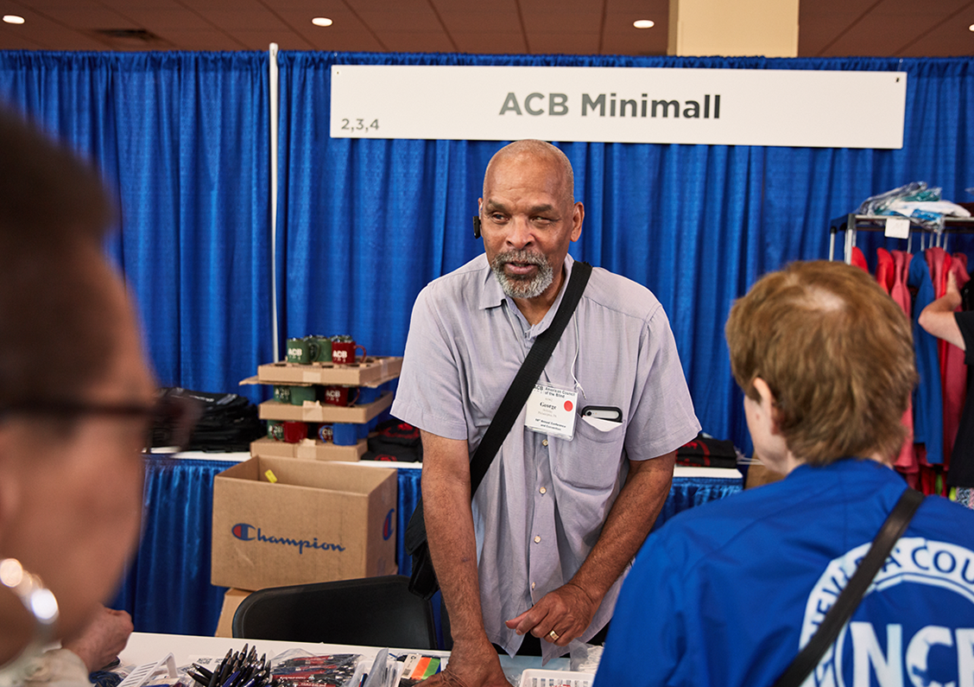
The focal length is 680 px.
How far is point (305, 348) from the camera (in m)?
3.01
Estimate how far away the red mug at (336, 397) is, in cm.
294.1
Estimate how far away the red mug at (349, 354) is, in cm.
296.9
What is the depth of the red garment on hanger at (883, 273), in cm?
295.1
